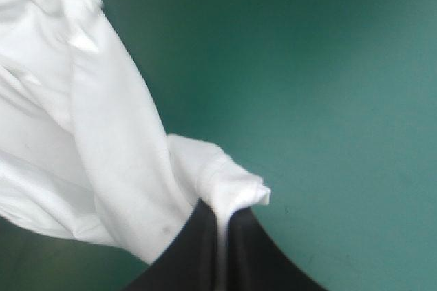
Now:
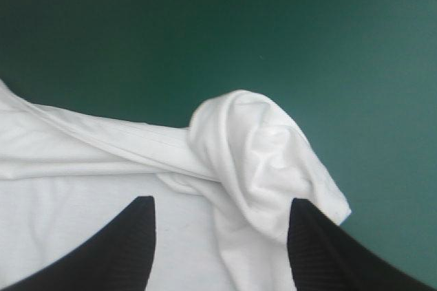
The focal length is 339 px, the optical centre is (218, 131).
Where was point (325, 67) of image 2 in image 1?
[358, 3]
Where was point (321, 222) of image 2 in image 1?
on the gripper
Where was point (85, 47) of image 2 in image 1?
out of view
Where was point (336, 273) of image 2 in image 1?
on the gripper
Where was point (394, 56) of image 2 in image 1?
[401, 3]
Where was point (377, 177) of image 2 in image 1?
[377, 69]
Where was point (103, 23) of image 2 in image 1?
out of view
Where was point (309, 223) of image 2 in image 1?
on the gripper
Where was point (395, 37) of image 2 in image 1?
out of view
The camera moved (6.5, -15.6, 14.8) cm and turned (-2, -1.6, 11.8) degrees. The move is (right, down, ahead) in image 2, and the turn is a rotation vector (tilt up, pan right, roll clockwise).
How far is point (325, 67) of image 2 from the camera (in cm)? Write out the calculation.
In image 1: (358, 3)
Lens distortion: small
Without the rotation = (358, 3) rotated by (2, 1.6, -11.8) degrees = (340, -40)
Parallax in y = -40 - 67 = -107 px
Pixels from centre = -40 - 131 = -171 px
Depth = (focal length × move down - pixels from centre × move ahead) / parallax = (339 × (-15.6) - (-171) × 14.8) / (-107) = (-5288.4 - (-2530.8)) / (-107) = -2757.6 / (-107) = 25.8 cm
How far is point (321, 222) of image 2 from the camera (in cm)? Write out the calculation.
In image 1: it moves with the camera, so can't triangulate
Estimated depth ≈ 9.9 cm
